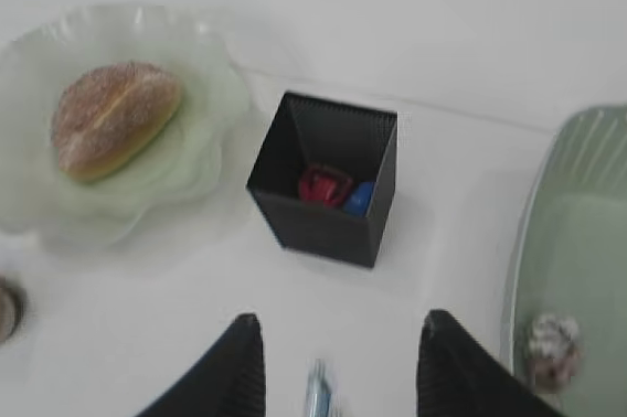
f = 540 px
In the photo, the plate at (x=33, y=196) is found to the left of the gripper.
To line the gripper up with the bread at (x=109, y=114), it needs to move 16.1 cm to the left.
The fingertips would come level with the bread at (x=109, y=114) after a forward move of 29.8 cm.
